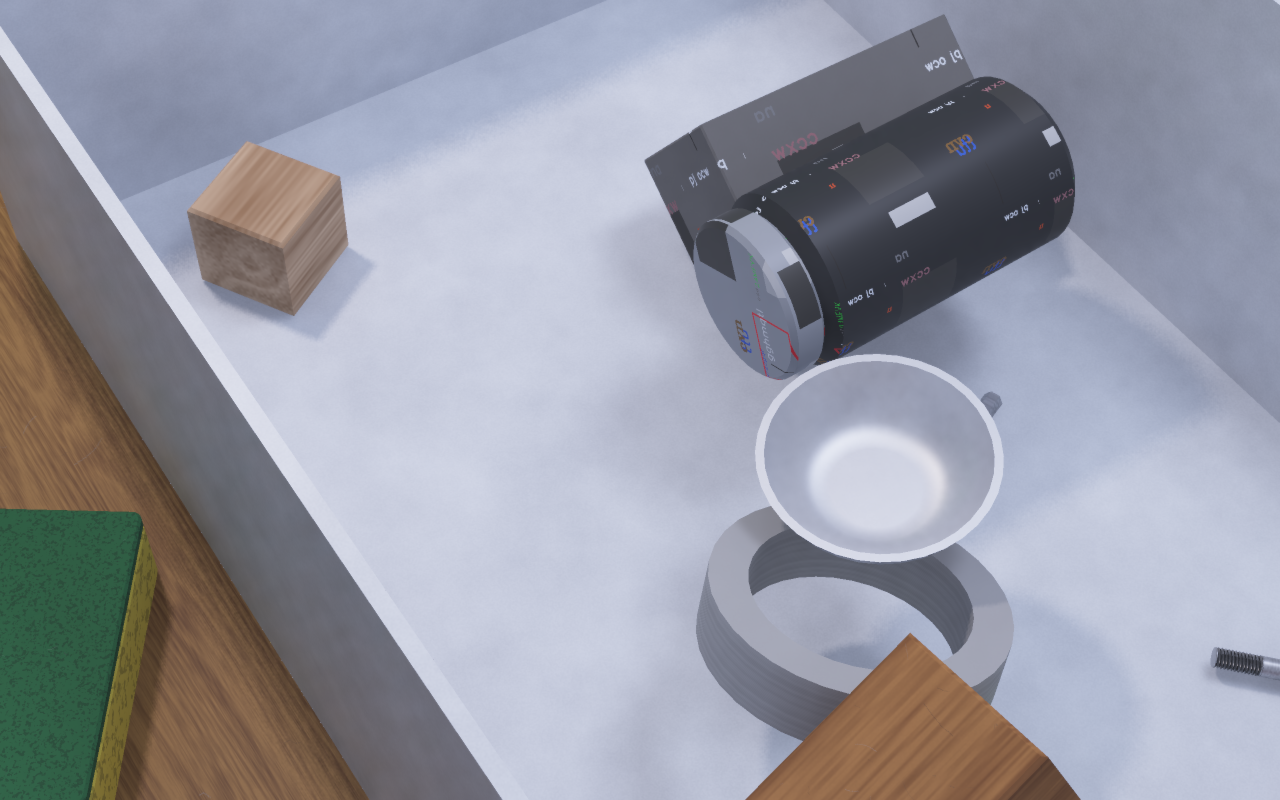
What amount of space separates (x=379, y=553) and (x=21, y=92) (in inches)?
8.33

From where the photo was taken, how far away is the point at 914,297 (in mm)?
659

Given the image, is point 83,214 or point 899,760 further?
point 83,214

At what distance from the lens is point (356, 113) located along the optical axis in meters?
0.825

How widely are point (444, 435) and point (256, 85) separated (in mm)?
189

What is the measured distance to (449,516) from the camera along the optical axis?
69.4cm

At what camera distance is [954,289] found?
2.214 ft

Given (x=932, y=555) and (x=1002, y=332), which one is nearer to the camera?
(x=932, y=555)

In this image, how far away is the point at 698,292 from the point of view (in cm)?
76.9

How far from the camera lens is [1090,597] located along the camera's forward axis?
0.685 metres

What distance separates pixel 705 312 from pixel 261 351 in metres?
0.186

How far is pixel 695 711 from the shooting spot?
2.126 ft

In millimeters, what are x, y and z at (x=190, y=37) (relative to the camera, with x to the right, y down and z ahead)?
(-187, -151, 744)

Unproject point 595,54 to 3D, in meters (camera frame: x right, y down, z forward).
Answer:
(-0.021, -0.165, 0.856)

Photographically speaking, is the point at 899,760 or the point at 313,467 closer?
the point at 899,760

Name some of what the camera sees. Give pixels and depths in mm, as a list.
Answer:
- bowl (879, 458): 634 mm
- bolt (1246, 663): 659 mm

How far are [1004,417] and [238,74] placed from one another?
35.8cm

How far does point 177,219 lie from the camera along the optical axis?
78.0cm
